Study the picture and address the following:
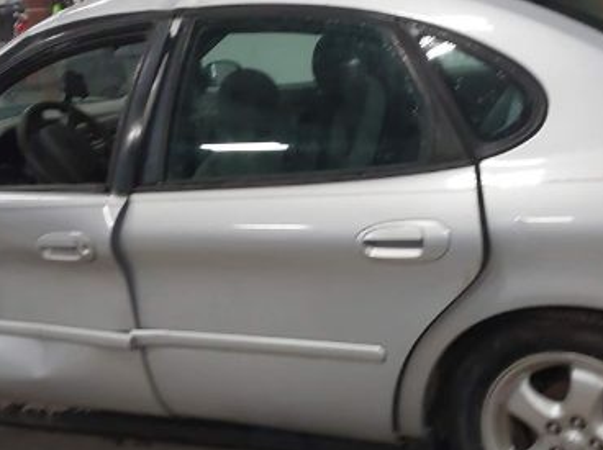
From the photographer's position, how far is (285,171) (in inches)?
111

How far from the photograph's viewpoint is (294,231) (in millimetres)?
2721

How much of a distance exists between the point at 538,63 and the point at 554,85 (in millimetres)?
72

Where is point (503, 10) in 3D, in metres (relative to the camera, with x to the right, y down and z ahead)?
(0.48, -0.51, 2.61)

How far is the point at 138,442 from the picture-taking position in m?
3.83

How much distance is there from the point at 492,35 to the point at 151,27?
3.26ft

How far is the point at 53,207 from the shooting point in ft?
10.3

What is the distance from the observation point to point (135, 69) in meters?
3.09

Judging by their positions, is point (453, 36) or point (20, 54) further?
point (20, 54)

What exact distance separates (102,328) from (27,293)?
0.29 metres

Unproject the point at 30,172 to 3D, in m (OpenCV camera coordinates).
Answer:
(-0.81, -0.16, 3.34)

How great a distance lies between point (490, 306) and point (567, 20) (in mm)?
700

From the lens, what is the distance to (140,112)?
302 centimetres

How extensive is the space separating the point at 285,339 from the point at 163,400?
508mm

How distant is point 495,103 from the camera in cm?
255

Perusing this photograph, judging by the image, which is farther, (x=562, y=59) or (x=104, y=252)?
(x=104, y=252)

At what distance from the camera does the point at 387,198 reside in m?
2.60

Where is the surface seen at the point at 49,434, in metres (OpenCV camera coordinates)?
(-0.90, 0.75, 3.98)

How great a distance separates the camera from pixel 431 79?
2617 mm

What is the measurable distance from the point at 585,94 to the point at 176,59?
1.12 meters

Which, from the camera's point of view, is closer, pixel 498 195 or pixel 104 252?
pixel 498 195
